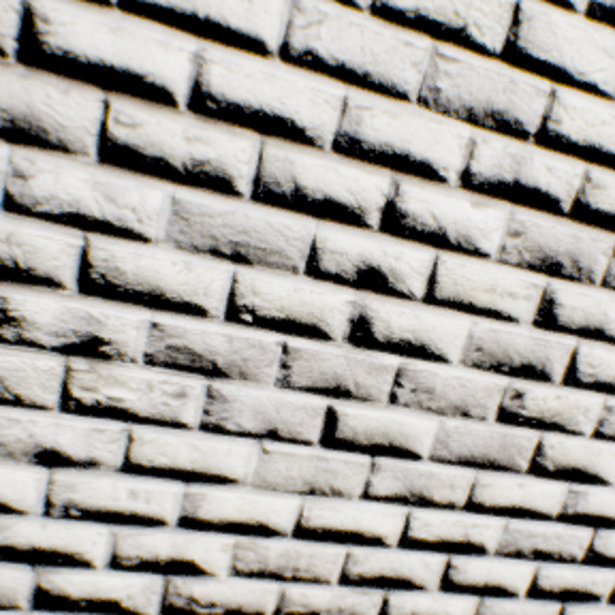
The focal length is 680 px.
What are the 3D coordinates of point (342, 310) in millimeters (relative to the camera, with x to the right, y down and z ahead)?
(74, 10, 1353)

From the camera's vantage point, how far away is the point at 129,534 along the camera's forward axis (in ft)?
4.67

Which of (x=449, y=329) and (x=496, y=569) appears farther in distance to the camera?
(x=496, y=569)

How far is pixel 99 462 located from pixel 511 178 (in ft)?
3.21

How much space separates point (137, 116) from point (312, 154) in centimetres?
30

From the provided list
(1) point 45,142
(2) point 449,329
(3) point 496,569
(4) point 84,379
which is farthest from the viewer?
(3) point 496,569

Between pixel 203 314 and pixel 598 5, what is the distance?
3.03 ft

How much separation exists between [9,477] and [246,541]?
0.49 meters

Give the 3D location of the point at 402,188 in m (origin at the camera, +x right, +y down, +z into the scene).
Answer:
(0.18, -0.22, 1.30)

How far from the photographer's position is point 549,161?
133 cm

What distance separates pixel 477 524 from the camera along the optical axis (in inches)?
61.4

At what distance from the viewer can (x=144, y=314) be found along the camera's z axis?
130 cm

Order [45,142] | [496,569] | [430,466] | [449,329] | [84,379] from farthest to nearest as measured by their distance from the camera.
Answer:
[496,569] > [430,466] > [449,329] > [84,379] > [45,142]

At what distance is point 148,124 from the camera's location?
1205mm

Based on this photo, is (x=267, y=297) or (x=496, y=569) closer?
(x=267, y=297)

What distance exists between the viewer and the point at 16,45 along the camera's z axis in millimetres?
1146

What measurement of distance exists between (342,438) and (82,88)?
0.81 meters

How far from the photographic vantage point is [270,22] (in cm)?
119

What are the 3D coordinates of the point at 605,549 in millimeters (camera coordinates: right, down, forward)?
(771, 627, 1651)

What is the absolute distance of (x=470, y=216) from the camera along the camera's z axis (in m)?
1.34

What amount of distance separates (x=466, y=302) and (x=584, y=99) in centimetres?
45

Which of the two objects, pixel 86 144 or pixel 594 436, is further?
pixel 594 436

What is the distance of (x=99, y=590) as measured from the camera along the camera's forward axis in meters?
1.45
